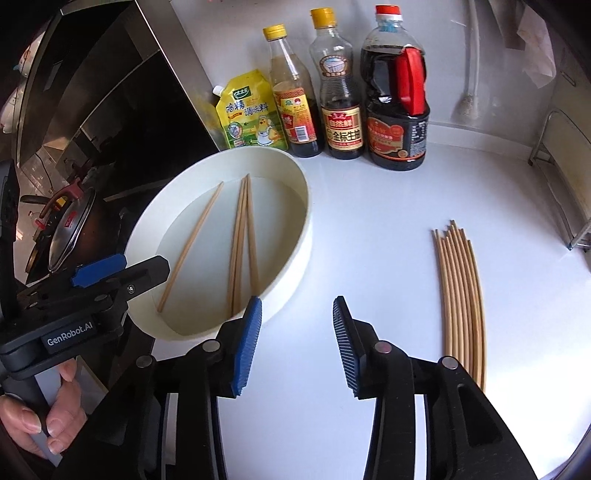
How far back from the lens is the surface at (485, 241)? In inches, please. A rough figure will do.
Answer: 9
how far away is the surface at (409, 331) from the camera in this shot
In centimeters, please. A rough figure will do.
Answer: 21
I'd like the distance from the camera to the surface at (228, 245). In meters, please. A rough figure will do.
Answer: 0.30
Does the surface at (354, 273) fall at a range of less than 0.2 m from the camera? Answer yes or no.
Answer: No
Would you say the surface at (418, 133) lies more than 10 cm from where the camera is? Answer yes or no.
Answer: Yes
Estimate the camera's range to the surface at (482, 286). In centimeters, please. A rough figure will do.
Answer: 20
